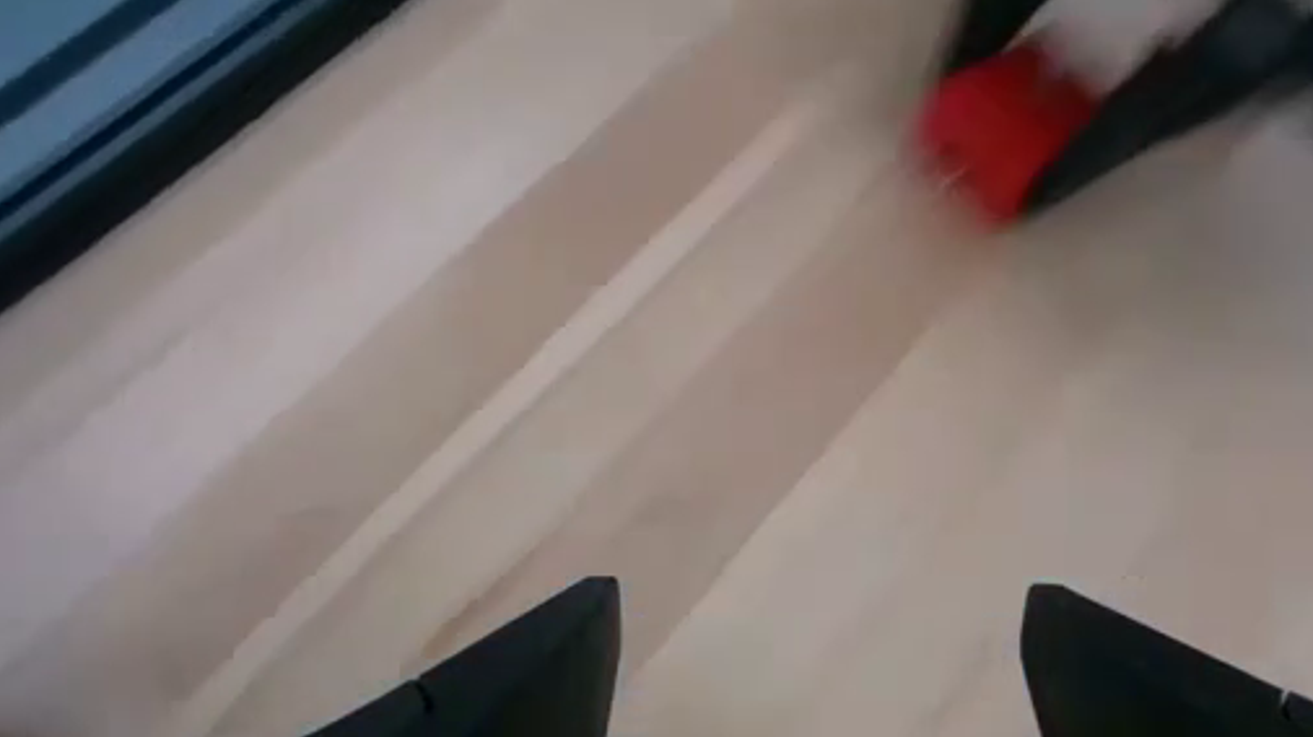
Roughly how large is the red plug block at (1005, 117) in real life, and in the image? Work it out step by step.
Real span ~ 5.0 cm
Opposite edges: (953, 179), (1053, 62)
Apparent span = sqrt((1053 - 953)**2 + (179 - 62)**2) = 154 px
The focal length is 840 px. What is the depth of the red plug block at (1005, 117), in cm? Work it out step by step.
Depth = focal length * real span / apparent span = 840 * 5.0 / 154 = 27.3 cm
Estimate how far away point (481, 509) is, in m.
0.26
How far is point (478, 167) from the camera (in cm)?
29.7
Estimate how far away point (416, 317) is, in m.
0.28
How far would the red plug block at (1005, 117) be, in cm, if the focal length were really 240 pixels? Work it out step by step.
Depth = focal length * real span / apparent span = 240 * 5.0 / 154 = 7.8 cm
